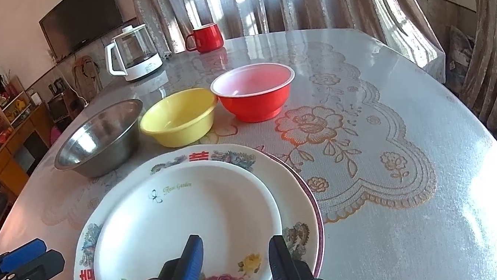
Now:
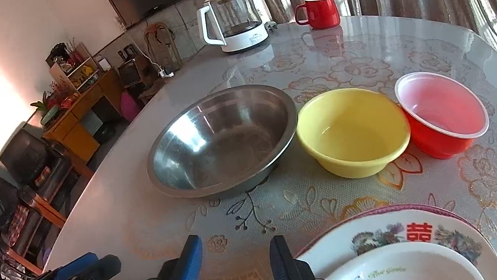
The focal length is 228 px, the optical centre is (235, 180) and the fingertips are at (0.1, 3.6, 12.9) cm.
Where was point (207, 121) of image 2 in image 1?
[96, 131]
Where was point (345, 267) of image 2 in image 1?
[141, 183]
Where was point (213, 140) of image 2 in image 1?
[100, 144]
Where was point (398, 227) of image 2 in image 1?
[183, 158]
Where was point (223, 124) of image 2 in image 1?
[105, 132]
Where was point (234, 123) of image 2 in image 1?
[112, 131]
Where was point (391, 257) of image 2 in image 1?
[174, 173]
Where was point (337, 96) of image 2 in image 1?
[178, 97]
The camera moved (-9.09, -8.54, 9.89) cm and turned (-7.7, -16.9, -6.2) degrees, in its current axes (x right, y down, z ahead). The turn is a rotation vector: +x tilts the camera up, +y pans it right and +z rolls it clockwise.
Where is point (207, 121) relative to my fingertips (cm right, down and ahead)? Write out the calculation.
Match in image 1: (96, 131)
Lens distortion: too large to triangulate
Estimated depth ~ 28.9 cm
Right of the camera ~ -3.6 cm
Down from the camera ~ -7.7 cm
From the fingertips = (right, down, depth) - fingertips = (-3.6, -7.7, 28.9) - (0.1, 3.6, 12.9) = (-3.7, -11.3, 16.0) cm
Between the fingers? no
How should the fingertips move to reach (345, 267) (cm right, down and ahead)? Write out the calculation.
Match in image 1: (141, 183)
Lens distortion: too large to triangulate
Estimated depth ~ 12.0 cm
Right of the camera ~ 6.7 cm
Down from the camera ~ 5.3 cm
From the fingertips = (right, down, depth) - fingertips = (6.7, 5.3, 12.0) - (0.1, 3.6, 12.9) = (6.6, 1.7, -0.9) cm
Between the fingers? no
